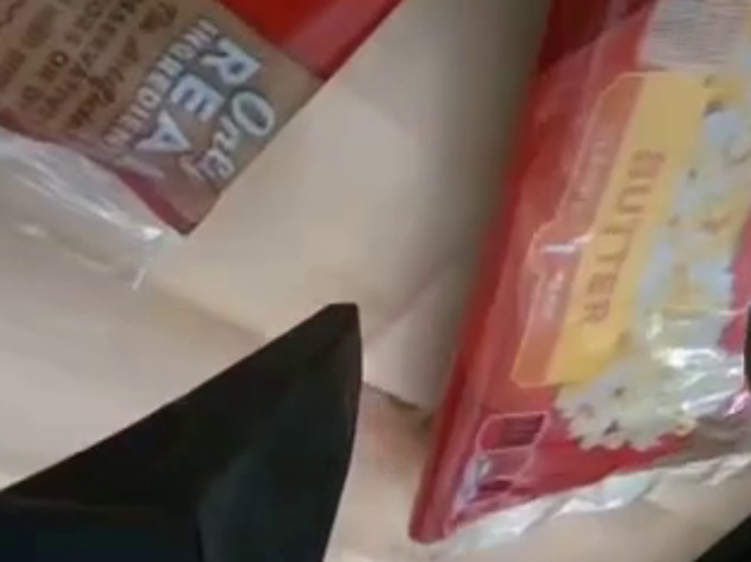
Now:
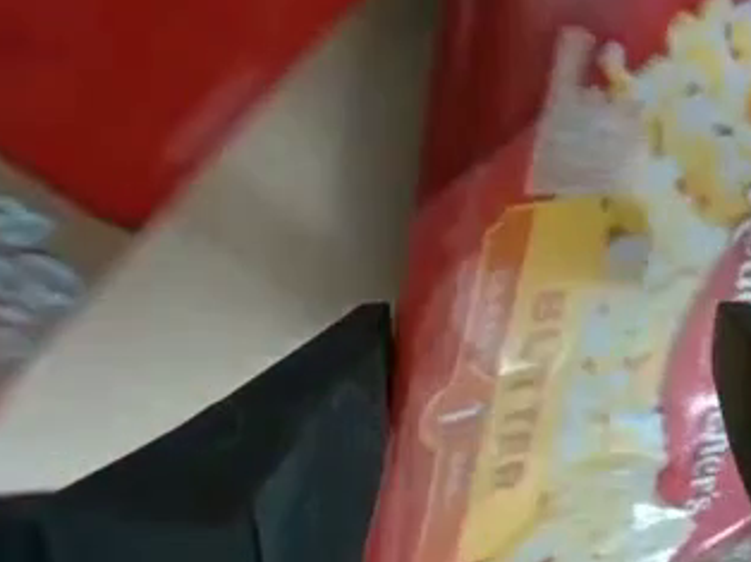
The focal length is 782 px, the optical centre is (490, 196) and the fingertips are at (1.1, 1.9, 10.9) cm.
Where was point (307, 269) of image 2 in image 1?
[430, 125]
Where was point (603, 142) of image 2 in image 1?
[712, 24]
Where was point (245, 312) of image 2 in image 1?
[384, 158]
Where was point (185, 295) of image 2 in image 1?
[341, 138]
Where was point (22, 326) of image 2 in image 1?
[228, 149]
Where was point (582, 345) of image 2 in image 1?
[670, 203]
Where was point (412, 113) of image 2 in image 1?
out of view
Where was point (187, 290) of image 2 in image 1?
[343, 136]
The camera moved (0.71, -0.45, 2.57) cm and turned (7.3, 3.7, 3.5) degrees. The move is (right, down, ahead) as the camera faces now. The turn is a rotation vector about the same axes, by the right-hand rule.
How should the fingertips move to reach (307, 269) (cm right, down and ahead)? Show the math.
Same point in image 1: (430, 125)
Lens distortion: small
With the camera's turn undone = (430, 125) rotated by (-7.3, -3.7, -3.5) degrees = (378, 230)
Parallax in x = 378 - 307 = 71 px
Pixels from centre = 378 - 490 = -112 px
Depth = (focal length * move right - pixels from centre * move ahead) / parallax = (782 * 0.71 - (-112) * 2.57) / 71 = (555.22 - (-287.84)) / 71 = 843.06 / 71 = 11.9 cm
Right of the camera = (x - centre x) * depth / focal length = (307 - 490) * 11.9 / 782 = -2.8 cm
Down from the camera = (y - centre y) * depth / focal length = (269 - 196) * 11.9 / 782 = 1.1 cm
From the fingertips = (right, down, depth) - fingertips = (-2.8, 1.1, 11.9) - (1.1, 1.9, 10.9) = (-3.9, -0.8, 1.0) cm
Between the fingers? maybe
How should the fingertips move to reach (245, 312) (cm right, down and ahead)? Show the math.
Same point in image 1: (384, 158)
Lens distortion: small
With the camera's turn undone = (384, 158) rotated by (-7.3, -3.7, -3.5) degrees = (333, 266)
Parallax in x = 333 - 245 = 88 px
Pixels from centre = 333 - 490 = -157 px
Depth = (focal length * move right - pixels from centre * move ahead) / parallax = (782 * 0.71 - (-157) * 2.57) / 88 = (555.22 - (-403.49)) / 88 = 958.71 / 88 = 10.9 cm
Right of the camera = (x - centre x) * depth / focal length = (245 - 490) * 10.9 / 782 = -3.4 cm
Down from the camera = (y - centre y) * depth / focal length = (312 - 196) * 10.9 / 782 = 1.6 cm
From the fingertips = (right, down, depth) - fingertips = (-3.4, 1.6, 10.9) - (1.1, 1.9, 10.9) = (-4.5, -0.3, 0.0) cm
Between the fingers? maybe
